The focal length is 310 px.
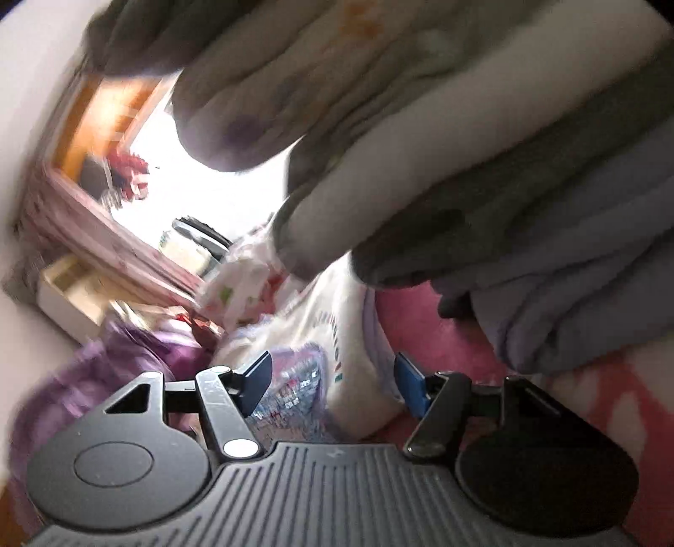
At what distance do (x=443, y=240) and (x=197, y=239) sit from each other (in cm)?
281.0

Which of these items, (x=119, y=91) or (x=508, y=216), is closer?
(x=508, y=216)

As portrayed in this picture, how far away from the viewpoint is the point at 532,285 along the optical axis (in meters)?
0.08

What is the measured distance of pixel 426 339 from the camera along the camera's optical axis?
0.15 meters

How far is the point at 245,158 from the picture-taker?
0.308 ft

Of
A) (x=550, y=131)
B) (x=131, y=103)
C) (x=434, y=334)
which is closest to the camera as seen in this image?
(x=550, y=131)

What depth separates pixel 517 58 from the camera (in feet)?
0.17

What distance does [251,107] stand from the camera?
7.8 cm

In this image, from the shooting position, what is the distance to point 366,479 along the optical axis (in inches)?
1.89

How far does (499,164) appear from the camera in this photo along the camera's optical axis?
0.07 m

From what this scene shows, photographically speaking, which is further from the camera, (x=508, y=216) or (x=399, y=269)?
(x=399, y=269)

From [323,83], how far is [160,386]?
0.10m

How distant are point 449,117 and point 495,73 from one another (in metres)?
0.02

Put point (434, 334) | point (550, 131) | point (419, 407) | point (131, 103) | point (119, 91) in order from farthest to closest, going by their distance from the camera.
point (131, 103), point (119, 91), point (434, 334), point (419, 407), point (550, 131)

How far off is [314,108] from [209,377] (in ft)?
0.28

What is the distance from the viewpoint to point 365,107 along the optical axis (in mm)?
76

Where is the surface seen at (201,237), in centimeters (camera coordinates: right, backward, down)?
(-116.2, -260.5, -41.1)

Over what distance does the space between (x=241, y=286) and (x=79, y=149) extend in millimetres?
2477

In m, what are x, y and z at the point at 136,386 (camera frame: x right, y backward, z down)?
(-0.056, -0.074, 0.030)

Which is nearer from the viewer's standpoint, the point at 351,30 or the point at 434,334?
the point at 351,30

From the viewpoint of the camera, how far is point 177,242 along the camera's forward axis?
2.44m

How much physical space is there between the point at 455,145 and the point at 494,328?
6.7cm

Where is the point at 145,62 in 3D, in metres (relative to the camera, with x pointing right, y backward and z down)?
(-0.059, -0.067, -0.070)
